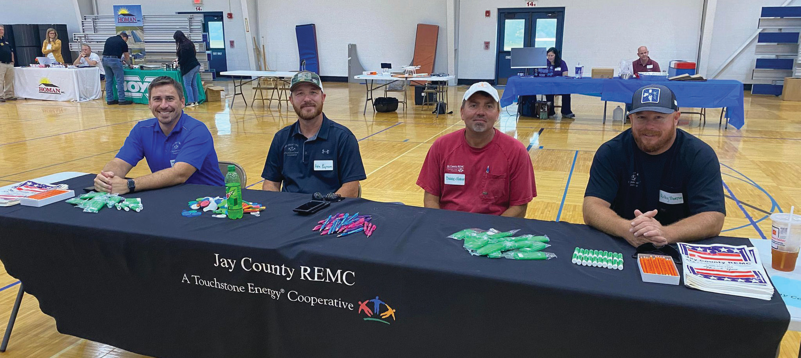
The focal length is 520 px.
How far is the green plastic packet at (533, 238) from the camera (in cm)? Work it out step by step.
Endpoints: (516, 238), (549, 239)
Real span ~ 11.2 cm
Apparent span = sqrt((549 - 516)**2 + (239 - 238)**2) = 33 px
Depth = focal length * real span / apparent span = 520 * 11.2 / 33 = 176.5 cm
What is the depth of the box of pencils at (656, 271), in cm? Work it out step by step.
Endpoints: (638, 266), (678, 271)
Real span ~ 11.6 cm
Apparent span = sqrt((678 - 638)**2 + (271 - 266)**2) = 40 px
Depth = focal length * real span / apparent span = 520 * 11.6 / 40 = 150.8 cm
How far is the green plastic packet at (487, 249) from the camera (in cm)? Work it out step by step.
Endpoints: (472, 253), (504, 244)
Real span ~ 10.6 cm
Apparent span = sqrt((504 - 472)**2 + (253 - 244)**2) = 33 px
Depth = focal length * real span / apparent span = 520 * 10.6 / 33 = 167.0 cm
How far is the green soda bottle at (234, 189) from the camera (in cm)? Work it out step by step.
Endpoints: (232, 164), (236, 219)
Real span ~ 21.5 cm
Apparent span = sqrt((236 - 232)**2 + (219 - 164)**2) = 55 px
Depth = focal length * real span / apparent span = 520 * 21.5 / 55 = 203.3 cm
